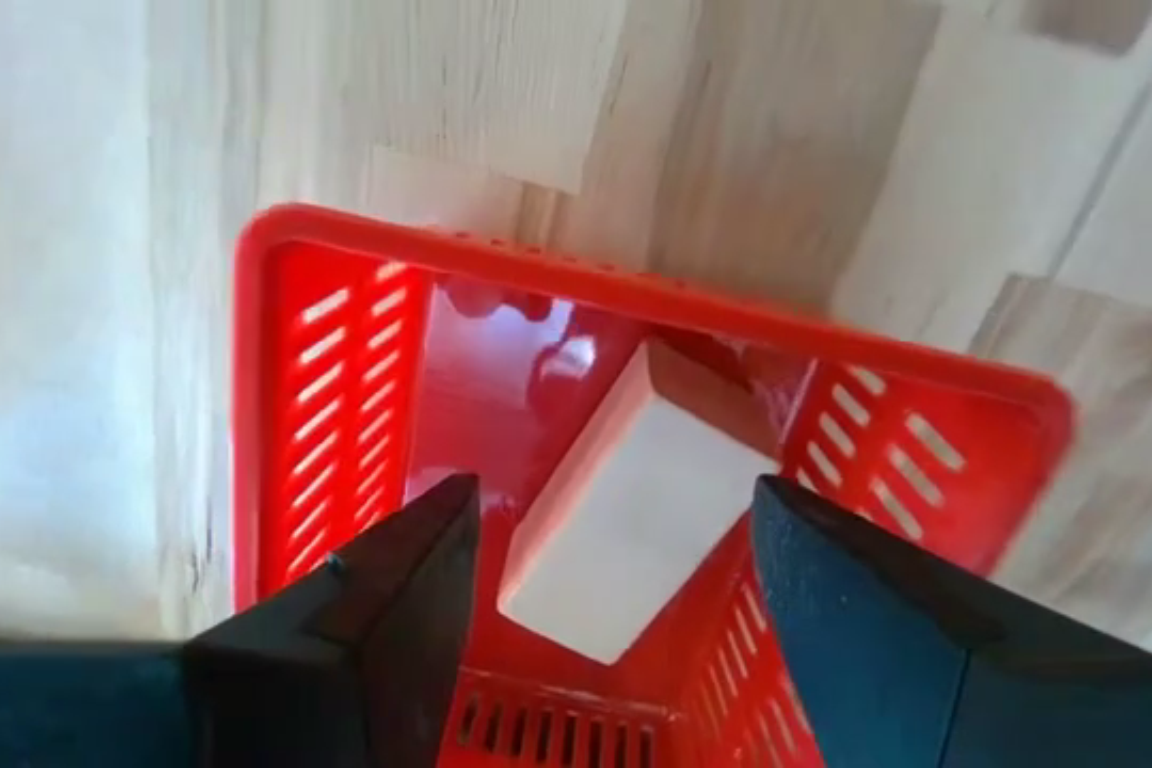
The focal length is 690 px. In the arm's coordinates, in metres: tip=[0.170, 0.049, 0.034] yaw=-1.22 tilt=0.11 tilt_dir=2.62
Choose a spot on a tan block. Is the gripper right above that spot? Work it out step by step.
Tan block: pixel (636, 513)
Going straight down, the gripper lands at: (628, 448)
Gap right in the image ≈ 0.002 m
Gap up in the image ≈ -0.015 m
Image right, in the arm's axes = (cos(yaw), sin(yaw)) = (cos(-1.22), sin(-1.22)) = (0.344, -0.939)
Image up, in the arm's axes = (-sin(yaw), cos(yaw)) = (0.939, 0.344)
Move = gap right × image right + gap up × image up = 0.002 × (0.344, -0.939) + (-0.015) × (0.939, 0.344) = (-0.013, -0.007) m
Target = tip + move = (0.170, 0.049) + (-0.013, -0.007) = (0.157, 0.042) m
Length of the move = √((-0.013)² + (-0.007)²) = 0.015 m
Lined up (within 0.02 m)? 0.015 < 0.02, so yes
